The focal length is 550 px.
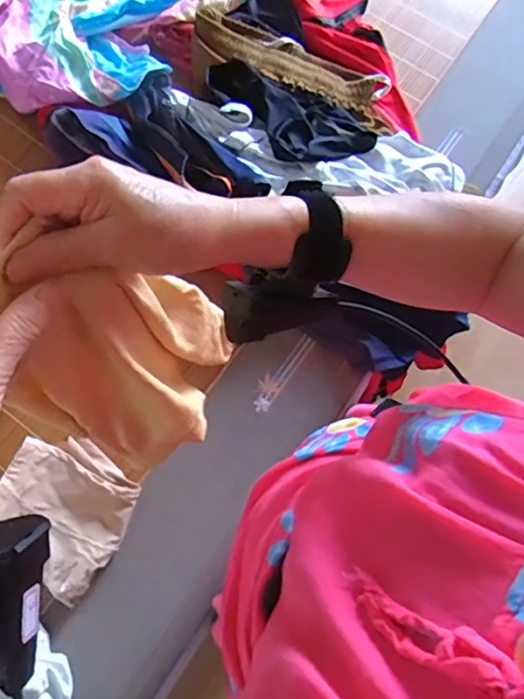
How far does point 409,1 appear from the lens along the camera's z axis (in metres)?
1.063

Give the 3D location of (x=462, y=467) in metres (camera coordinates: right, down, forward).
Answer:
(0.090, 0.052, 0.266)

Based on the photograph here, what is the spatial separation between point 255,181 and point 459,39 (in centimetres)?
59.3

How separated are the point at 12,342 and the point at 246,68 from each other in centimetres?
76.9

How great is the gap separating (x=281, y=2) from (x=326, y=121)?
0.274 m

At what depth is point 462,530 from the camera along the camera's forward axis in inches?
9.80

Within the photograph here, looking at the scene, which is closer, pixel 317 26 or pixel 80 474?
pixel 80 474

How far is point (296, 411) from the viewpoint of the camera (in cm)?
83.1

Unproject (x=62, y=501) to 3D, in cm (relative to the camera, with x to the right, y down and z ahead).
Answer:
(-27.6, 20.8, 76.0)

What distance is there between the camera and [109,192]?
248 millimetres

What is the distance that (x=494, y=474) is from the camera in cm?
25.1

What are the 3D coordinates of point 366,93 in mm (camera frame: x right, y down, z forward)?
(178, -438, 919)

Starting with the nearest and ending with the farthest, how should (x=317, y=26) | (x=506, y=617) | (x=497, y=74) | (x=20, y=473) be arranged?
(x=506, y=617) < (x=20, y=473) < (x=317, y=26) < (x=497, y=74)

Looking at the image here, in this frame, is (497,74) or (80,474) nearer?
(80,474)

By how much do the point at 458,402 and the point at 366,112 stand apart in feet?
2.185

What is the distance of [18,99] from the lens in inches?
34.17

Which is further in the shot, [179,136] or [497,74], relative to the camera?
[497,74]

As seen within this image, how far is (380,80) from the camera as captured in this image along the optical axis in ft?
3.009

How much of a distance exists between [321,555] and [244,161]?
2.097 ft

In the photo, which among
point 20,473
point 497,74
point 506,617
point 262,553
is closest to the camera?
point 506,617

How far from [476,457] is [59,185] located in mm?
227

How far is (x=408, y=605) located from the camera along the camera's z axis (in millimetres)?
250

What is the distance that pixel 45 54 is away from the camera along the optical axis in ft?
2.762
